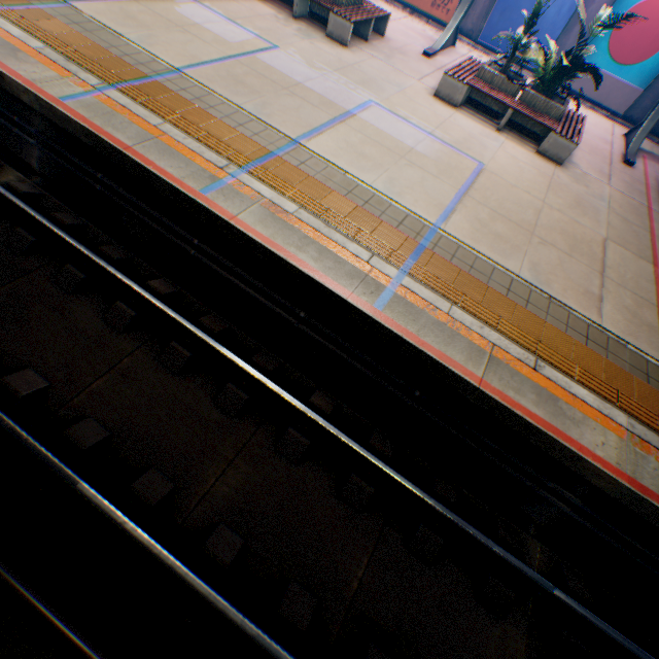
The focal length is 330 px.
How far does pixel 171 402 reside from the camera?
4.30 metres

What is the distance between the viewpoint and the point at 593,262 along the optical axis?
6473 millimetres

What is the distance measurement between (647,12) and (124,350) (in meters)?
17.8

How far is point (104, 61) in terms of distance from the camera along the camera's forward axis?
6027 mm

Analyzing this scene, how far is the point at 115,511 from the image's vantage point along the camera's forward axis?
10.7ft

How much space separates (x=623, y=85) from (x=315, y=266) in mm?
15186

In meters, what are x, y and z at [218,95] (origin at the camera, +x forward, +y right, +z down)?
(6.38, -2.14, -4.54)

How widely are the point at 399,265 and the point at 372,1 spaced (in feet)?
49.2

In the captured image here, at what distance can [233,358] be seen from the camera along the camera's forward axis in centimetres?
445

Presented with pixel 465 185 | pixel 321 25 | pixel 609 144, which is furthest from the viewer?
pixel 609 144

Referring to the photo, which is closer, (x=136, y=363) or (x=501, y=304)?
(x=136, y=363)

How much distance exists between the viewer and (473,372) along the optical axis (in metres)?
4.25

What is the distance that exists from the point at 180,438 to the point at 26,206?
14.0 feet

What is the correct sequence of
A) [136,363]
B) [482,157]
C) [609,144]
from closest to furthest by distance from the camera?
[136,363], [482,157], [609,144]

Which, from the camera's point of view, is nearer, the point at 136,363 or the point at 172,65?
the point at 136,363

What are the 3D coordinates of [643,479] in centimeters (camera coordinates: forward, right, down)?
(400, 381, 182)

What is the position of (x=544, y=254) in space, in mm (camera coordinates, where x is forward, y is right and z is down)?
(6156, 4011, -1395)

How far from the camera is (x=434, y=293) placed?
4852mm

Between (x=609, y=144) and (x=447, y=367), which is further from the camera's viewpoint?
(x=609, y=144)

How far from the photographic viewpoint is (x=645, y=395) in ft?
15.7

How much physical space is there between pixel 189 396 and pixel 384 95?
8604 millimetres

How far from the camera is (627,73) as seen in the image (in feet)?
38.1

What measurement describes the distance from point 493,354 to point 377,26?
480 inches
